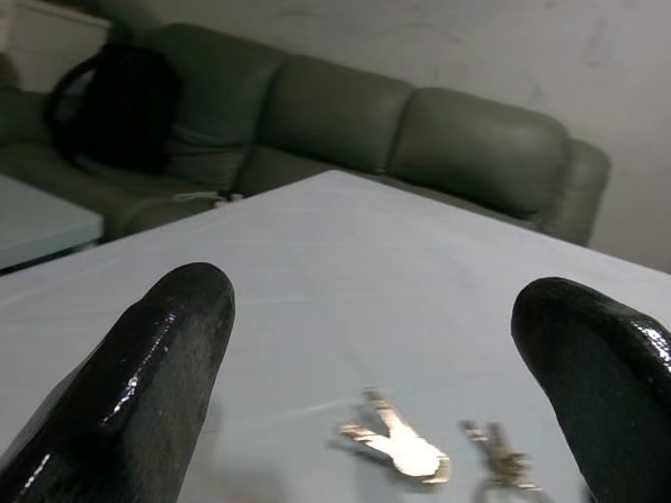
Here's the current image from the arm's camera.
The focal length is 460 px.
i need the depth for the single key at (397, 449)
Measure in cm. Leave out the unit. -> 23.6
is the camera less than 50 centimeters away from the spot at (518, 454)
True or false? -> true
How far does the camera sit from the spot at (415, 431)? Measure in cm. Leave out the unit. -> 25.6
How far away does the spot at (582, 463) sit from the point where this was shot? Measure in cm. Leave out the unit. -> 7.9
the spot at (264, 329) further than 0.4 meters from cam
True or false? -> false
